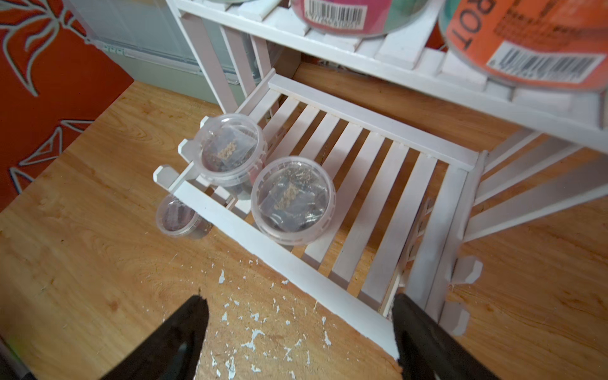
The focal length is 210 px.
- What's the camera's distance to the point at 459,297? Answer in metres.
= 0.300
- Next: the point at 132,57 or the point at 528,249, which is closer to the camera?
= point at 528,249
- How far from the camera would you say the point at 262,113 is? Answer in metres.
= 0.299
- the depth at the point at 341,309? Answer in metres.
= 0.184
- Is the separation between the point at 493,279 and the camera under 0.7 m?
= Yep
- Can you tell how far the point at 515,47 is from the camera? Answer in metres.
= 0.084
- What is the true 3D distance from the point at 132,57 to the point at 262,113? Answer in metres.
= 0.339
